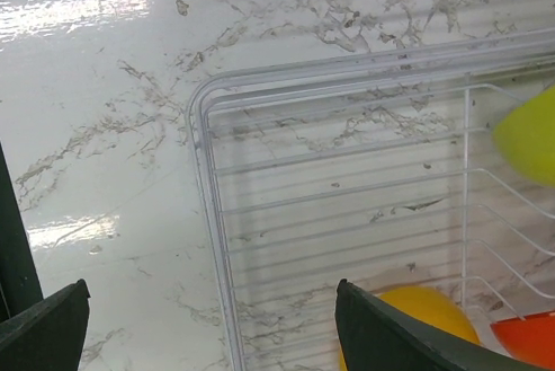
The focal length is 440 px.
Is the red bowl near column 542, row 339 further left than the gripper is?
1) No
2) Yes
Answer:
1
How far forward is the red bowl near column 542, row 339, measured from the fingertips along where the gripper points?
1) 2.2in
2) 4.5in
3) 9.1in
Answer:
1
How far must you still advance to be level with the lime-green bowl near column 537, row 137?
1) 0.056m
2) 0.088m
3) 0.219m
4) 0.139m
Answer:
4
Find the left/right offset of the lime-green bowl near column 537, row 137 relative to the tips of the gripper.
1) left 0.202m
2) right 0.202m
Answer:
2
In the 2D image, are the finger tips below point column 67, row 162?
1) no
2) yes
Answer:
2
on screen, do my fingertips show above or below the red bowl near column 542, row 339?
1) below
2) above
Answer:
2
